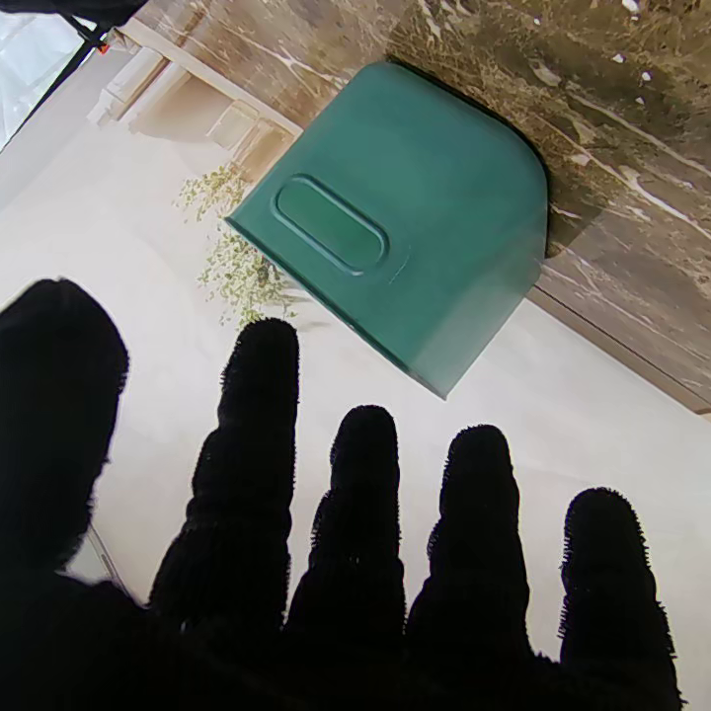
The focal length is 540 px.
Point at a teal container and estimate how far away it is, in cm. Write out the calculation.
Pixel: (395, 210)
Edge pixels: (333, 311), (495, 120)
Apparent span = sqrt((495 - 333)^2 + (311 - 120)^2) = 250 px
True span: about 14.2 cm
Depth = focal length * true span / apparent span = 540 * 14.2 / 250 = 30.7 cm
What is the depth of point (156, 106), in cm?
95.8
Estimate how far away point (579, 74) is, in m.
0.23
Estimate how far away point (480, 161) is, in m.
0.30
